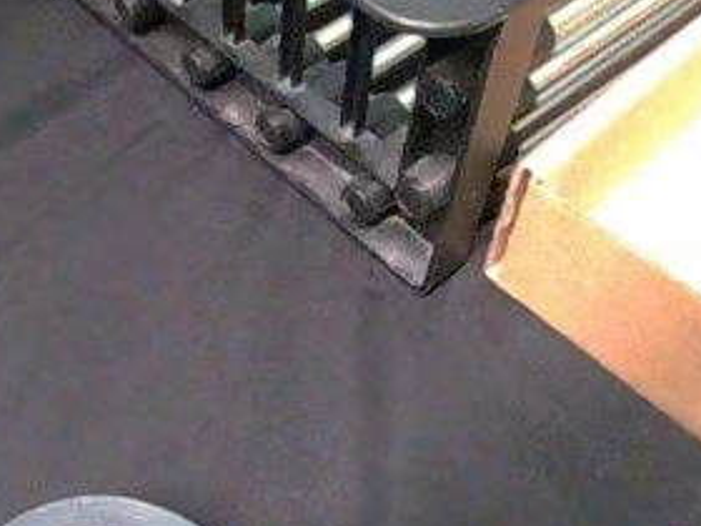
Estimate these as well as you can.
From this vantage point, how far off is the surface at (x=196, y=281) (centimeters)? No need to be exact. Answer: roughly 24 centimeters
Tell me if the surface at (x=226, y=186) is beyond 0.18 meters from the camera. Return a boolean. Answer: true
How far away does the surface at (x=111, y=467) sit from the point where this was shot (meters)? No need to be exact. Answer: roughly 0.21 meters
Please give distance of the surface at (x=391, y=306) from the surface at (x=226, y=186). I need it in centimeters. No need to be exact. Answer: roughly 6 centimeters
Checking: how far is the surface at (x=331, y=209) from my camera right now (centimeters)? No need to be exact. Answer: roughly 26 centimeters
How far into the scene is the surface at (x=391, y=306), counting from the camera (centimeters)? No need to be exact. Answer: roughly 24 centimeters
